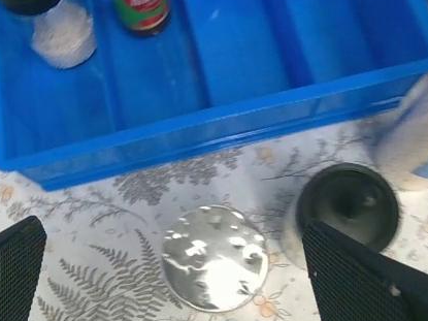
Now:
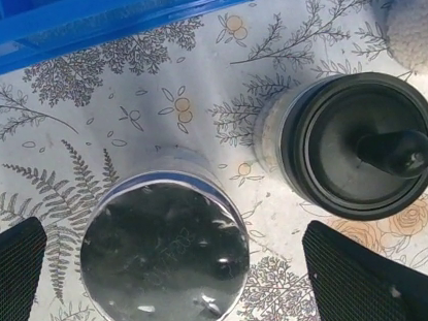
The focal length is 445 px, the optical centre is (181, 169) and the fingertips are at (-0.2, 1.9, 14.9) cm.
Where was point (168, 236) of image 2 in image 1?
[215, 237]
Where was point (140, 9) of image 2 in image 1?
[199, 136]
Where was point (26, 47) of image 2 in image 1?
[119, 160]
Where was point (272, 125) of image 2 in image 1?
[291, 215]
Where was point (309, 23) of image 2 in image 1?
[319, 153]
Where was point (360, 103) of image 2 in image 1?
[341, 180]
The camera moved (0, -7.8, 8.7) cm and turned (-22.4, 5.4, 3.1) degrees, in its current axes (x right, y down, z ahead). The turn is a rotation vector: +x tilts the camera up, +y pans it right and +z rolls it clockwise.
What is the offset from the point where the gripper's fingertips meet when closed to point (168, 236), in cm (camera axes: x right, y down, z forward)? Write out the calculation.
Same point in image 1: (215, 237)
Lens distortion: small
With the camera's turn undone = (215, 237) rotated by (22.4, -5.4, -3.1) degrees = (172, 60)
Shift in y = 60 - 236 = -176 px
Pixels from centre = 60 - 169 = -109 px
Depth = (focal length * move down - pixels from centre * move ahead) / shift = (445 * (-7.8) - (-109) * 8.7) / (-176) = (-3471 - (-948.3)) / (-176) = -2522.7 / (-176) = 14.3 cm
Right of the camera = (x - centre x) * depth / focal length = (168 - 181) * 14.3 / 445 = -0.4 cm
Down from the camera = (y - centre y) * depth / focal length = (236 - 169) * 14.3 / 445 = 2.2 cm
Offset = (right, down, depth) - fingertips = (-0.4, 2.2, 14.3) - (-0.2, 1.9, 14.9) = (-0.2, 0.3, -0.6) cm
Would closing now pinch that exact spot? yes
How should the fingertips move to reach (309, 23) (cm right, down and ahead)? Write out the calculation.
Same point in image 1: (319, 153)
Lens distortion: small
With the camera's turn undone = (319, 153) rotated by (22.4, -5.4, -3.1) degrees = (279, -38)
Shift in y = -38 - 23 = -61 px
Pixels from centre = -38 - 169 = -207 px
Depth = (focal length * move down - pixels from centre * move ahead) / shift = (445 * (-7.8) - (-207) * 8.7) / (-61) = (-3471 - (-1800.9)) / (-61) = -1670.1 / (-61) = 27.4 cm
Right of the camera = (x - centre x) * depth / focal length = (309 - 181) * 27.4 / 445 = 7.9 cm
Down from the camera = (y - centre y) * depth / focal length = (23 - 169) * 27.4 / 445 = -9.0 cm
Offset = (right, down, depth) - fingertips = (7.9, -9.0, 27.4) - (-0.2, 1.9, 14.9) = (8.1, -10.9, 12.5) cm
Would closing now pinch that exact spot? no
